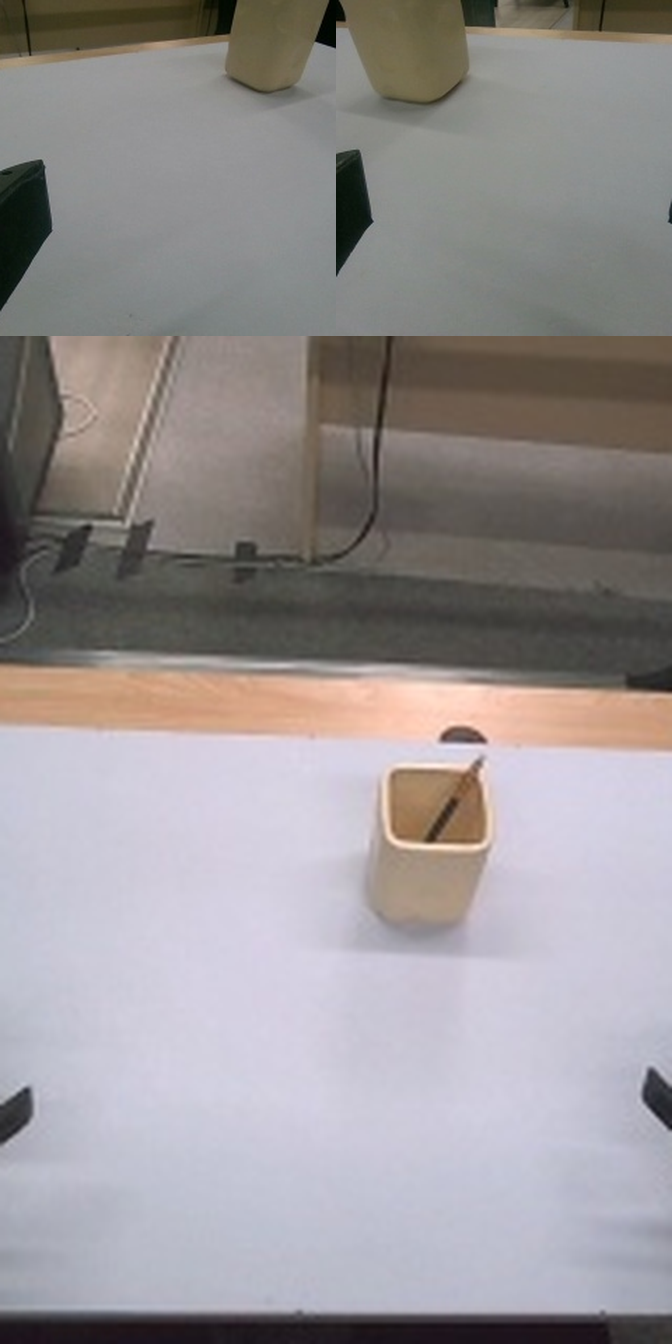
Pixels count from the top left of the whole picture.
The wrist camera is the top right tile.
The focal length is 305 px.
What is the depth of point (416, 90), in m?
0.275
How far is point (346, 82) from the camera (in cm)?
35.2
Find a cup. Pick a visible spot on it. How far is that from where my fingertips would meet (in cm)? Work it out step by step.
Where the fingertips would meet: at (522, 191), depth: about 11.2 cm
Cup: at (412, 48), depth: about 24.8 cm
Ahead = object depth - fingertip depth = 24.8 - 11.2 = 13.6 cm
Right of the fingertips: about -7.9 cm
Down from the fingertips: about -10.7 cm
Distance = sqrt(ahead^2 + right^2 + down^2) = sqrt(13.6^2 + (-7.9)^2 + (-10.7)^2) = 19.0 cm
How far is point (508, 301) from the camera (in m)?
0.135
